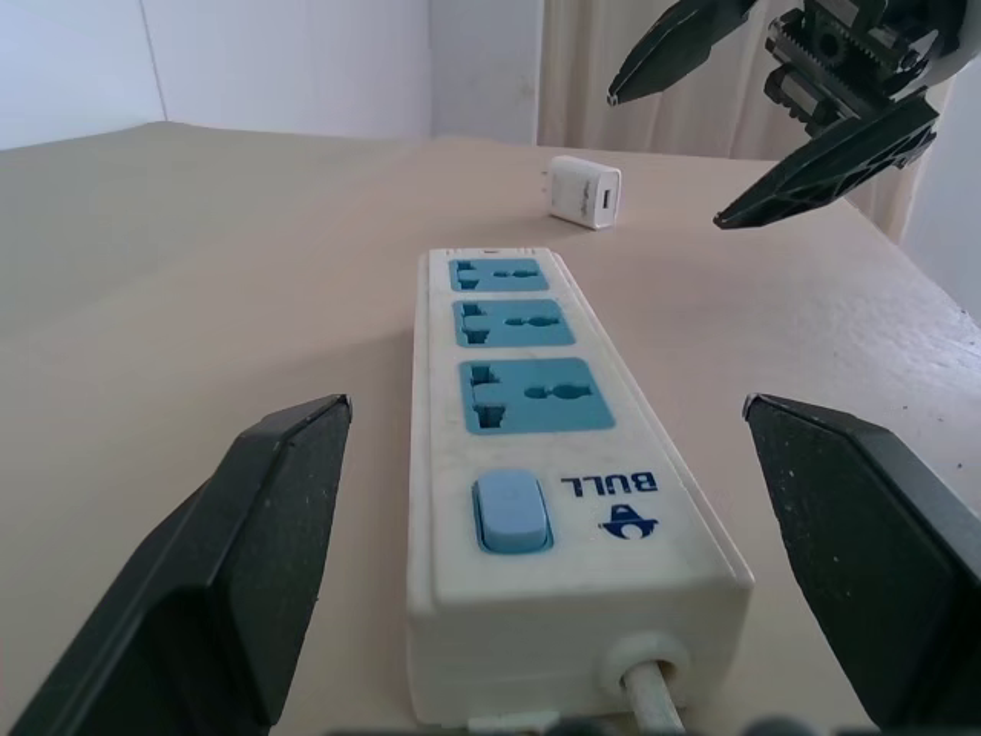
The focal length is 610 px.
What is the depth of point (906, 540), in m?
0.065
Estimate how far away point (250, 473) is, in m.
0.070
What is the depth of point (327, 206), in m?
0.423
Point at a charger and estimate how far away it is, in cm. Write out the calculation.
Position in the image: (583, 193)
Edges: (550, 186), (619, 201)
Apparent span = √((619 − 550)² + (201 − 186)²) = 71 px
Physical span ≈ 4.6 cm
Depth = focal length × physical span / apparent span = 610 × 4.6 / 71 = 39.5 cm
